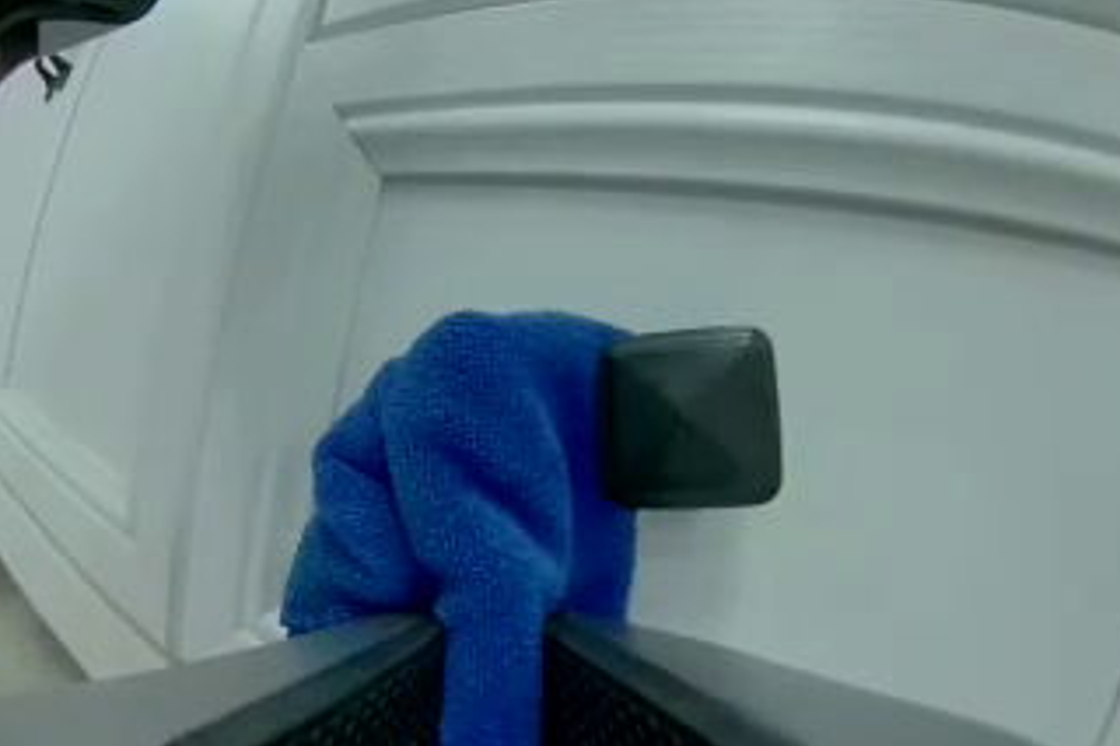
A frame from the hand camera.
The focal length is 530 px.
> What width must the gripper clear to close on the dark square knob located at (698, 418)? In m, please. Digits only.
0.030
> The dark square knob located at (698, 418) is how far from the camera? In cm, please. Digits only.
8.3
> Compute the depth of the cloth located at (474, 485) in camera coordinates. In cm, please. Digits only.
9.8
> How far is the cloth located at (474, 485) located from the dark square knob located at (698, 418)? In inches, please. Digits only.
1.7
